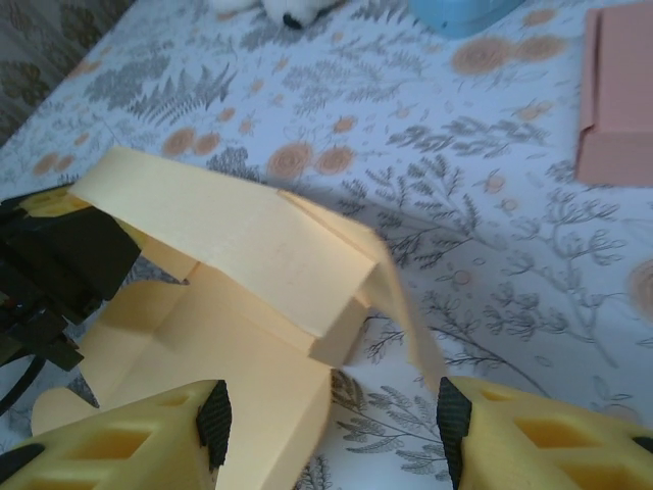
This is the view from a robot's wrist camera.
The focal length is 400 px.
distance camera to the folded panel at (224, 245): 139 millimetres
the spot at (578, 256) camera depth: 209 millimetres
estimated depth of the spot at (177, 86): 470 millimetres
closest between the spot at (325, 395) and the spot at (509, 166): The spot at (325, 395)
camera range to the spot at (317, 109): 351 millimetres
